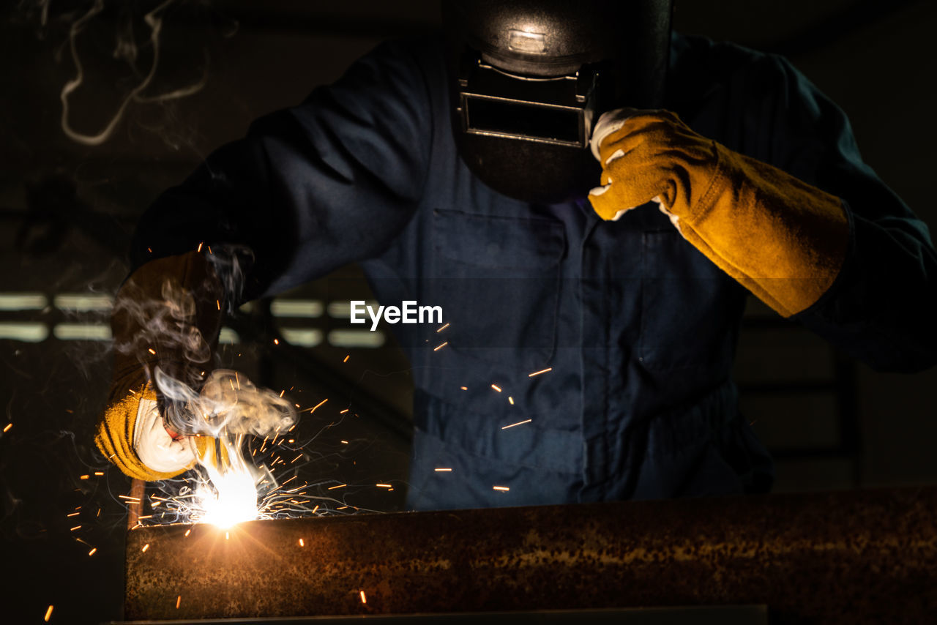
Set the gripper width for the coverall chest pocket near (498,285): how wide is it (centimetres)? roughly 15.1 cm
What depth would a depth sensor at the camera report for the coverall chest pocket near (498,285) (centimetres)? roughly 76.8 cm
